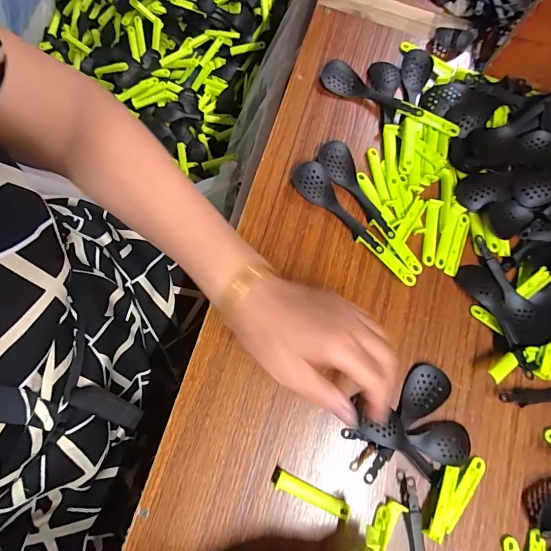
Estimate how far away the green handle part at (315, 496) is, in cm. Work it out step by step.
Edges: (272, 475), (349, 515)
Real size across the view ≈ 8.1 cm
Size in the image = sqrt((349 - 272)^2 + (515 - 475)^2) = 87 px
Focal length ≈ 380 px
Depth = focal length * real size / size in the image = 380 * 8.1 / 87 = 35.4 cm
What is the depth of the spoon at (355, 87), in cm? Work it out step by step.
Edges: (325, 63), (453, 137)
Real size across the view ≈ 18.0 cm
Size in the image = sqrt((453 - 325)^2 + (137 - 63)^2) = 148 px
Depth = focal length * real size / size in the image = 380 * 18.0 / 148 = 46.2 cm
